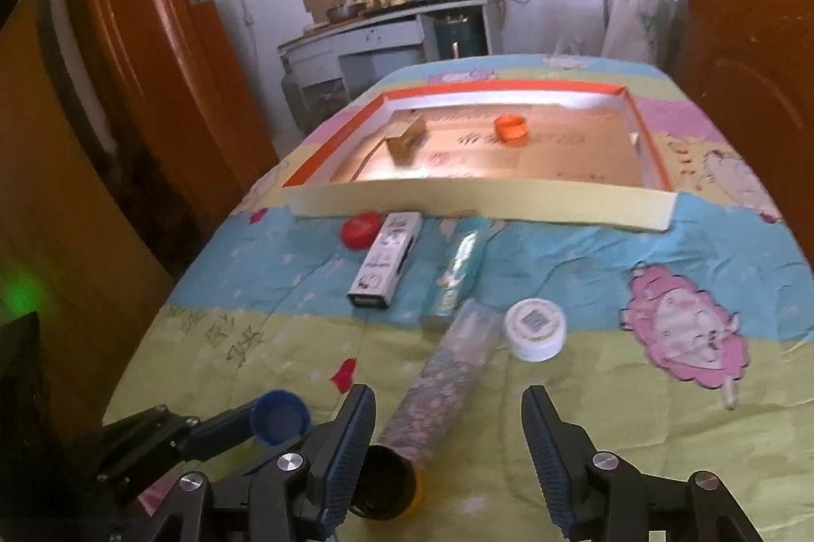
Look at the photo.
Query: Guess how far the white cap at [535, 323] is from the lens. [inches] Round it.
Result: around 6 in
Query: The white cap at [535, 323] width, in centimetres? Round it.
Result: around 3 cm
